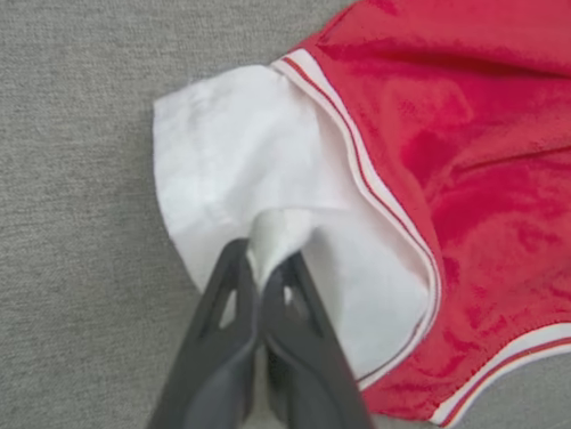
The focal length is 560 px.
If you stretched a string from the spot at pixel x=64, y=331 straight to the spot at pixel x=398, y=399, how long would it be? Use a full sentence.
The vector from the spot at pixel x=64, y=331 to the spot at pixel x=398, y=399 has a length of 0.13 meters.
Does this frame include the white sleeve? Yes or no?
Yes.
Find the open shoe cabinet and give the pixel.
I don't see the open shoe cabinet anywhere in the frame.
